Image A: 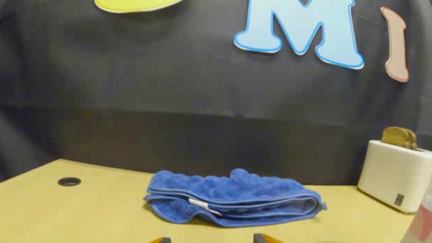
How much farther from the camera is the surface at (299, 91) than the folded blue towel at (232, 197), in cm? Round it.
around 15 centimetres
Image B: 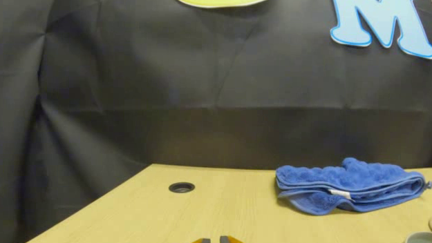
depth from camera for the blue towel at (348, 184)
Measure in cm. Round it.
around 36 centimetres
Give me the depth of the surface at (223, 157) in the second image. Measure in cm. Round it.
around 58 centimetres
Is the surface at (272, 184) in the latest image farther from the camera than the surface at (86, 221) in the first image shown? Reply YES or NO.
YES
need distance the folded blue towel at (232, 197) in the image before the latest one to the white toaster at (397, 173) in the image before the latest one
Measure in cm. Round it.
around 41 centimetres
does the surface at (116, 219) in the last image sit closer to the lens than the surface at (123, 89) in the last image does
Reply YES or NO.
YES
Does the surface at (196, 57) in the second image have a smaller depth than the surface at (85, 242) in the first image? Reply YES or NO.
NO
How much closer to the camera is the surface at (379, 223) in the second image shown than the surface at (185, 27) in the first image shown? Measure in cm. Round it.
26 centimetres
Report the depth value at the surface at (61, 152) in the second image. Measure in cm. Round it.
around 58 centimetres
